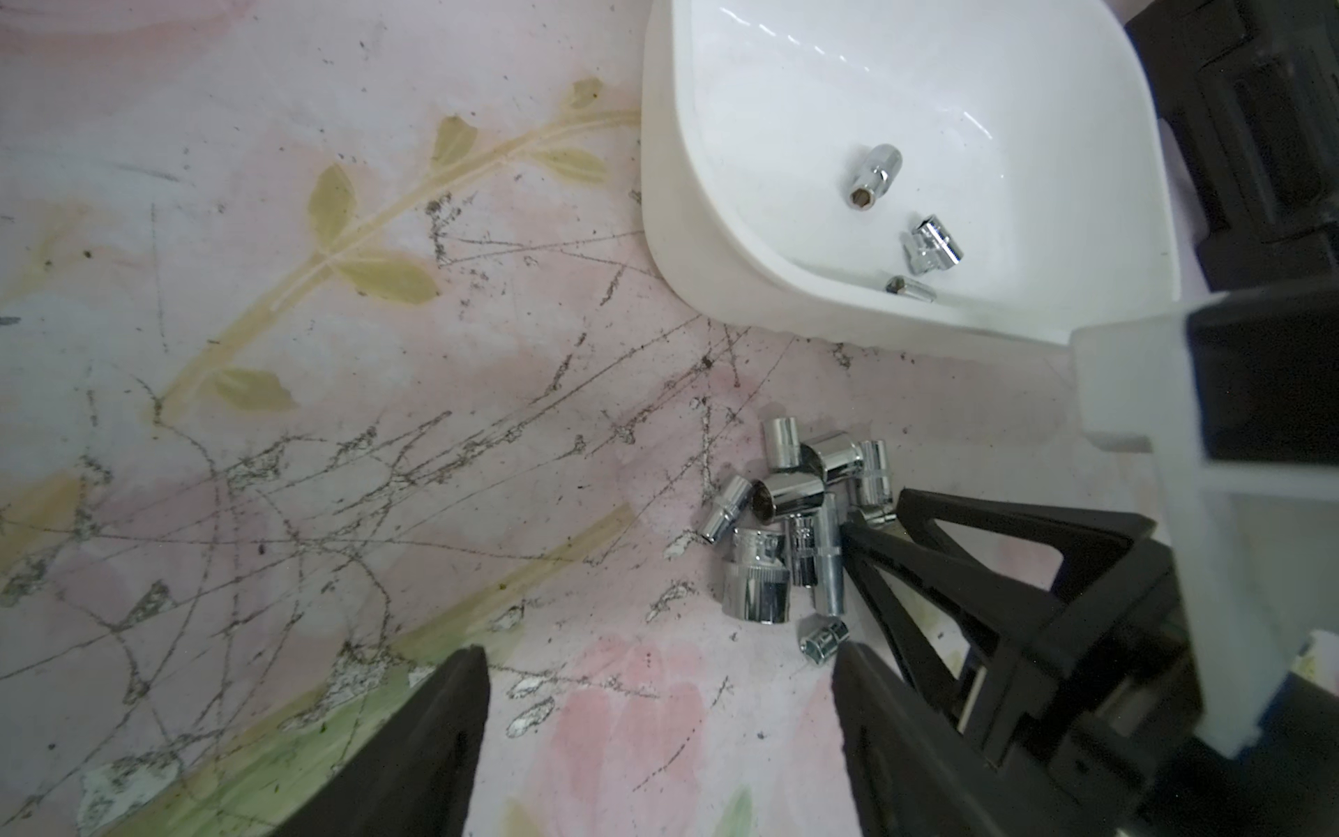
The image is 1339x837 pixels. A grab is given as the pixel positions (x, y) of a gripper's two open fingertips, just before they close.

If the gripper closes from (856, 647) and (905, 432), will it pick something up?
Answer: Yes

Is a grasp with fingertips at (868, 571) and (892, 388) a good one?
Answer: No

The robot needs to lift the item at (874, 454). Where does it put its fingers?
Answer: [[875, 421], [898, 617]]

